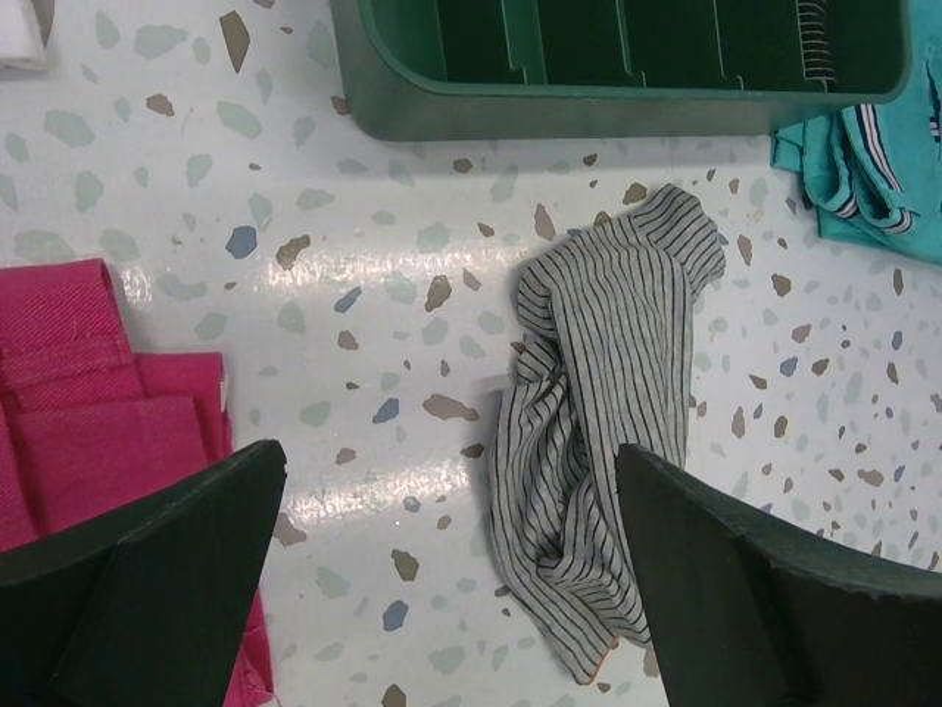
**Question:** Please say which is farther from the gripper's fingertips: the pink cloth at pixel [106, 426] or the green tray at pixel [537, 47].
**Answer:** The green tray

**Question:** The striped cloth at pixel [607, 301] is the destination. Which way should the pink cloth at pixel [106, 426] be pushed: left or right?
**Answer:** Right

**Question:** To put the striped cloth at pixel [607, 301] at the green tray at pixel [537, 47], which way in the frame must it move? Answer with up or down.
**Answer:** Up

